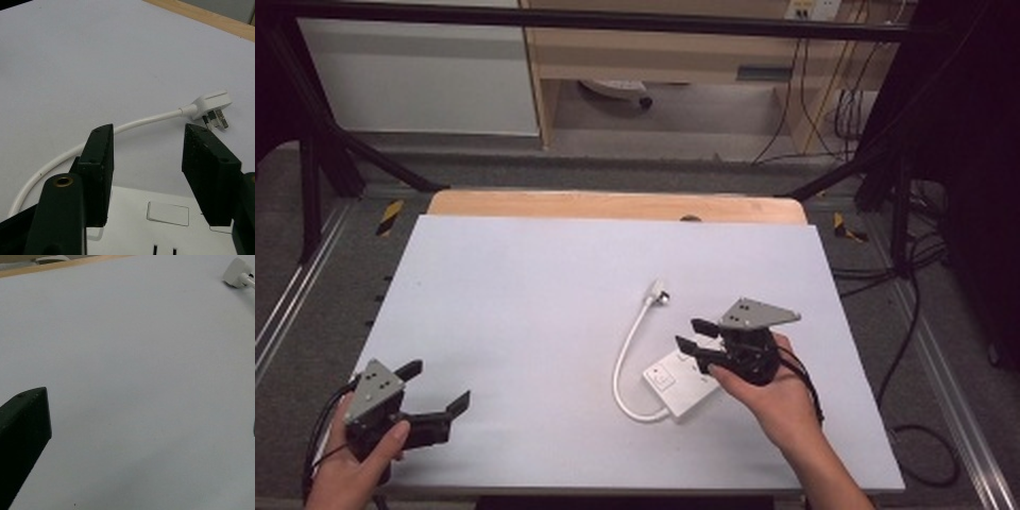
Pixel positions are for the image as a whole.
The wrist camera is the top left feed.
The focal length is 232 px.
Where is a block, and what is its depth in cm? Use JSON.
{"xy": [167, 212], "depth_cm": 16.5}
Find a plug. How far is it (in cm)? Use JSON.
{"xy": [214, 103], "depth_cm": 22.8}
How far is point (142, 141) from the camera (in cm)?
24.0
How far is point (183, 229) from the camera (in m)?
0.158
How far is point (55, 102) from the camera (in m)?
0.283
